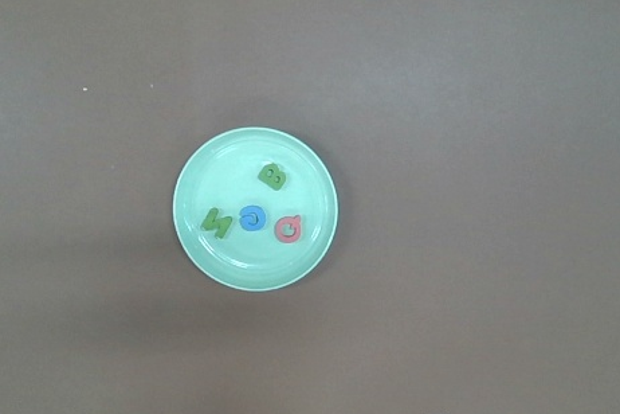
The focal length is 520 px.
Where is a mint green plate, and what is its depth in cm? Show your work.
Location: (254, 200)
Edges: (173, 209), (337, 209)
Span in the image = 337 − 173 = 164 px
True span ≈ 19.7 cm
Distance from the camera = focal length × true span ÷ span in the image = 520 × 19.7 ÷ 164 = 62.5 cm
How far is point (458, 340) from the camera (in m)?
0.675
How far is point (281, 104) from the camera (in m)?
0.626
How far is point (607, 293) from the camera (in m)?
0.662
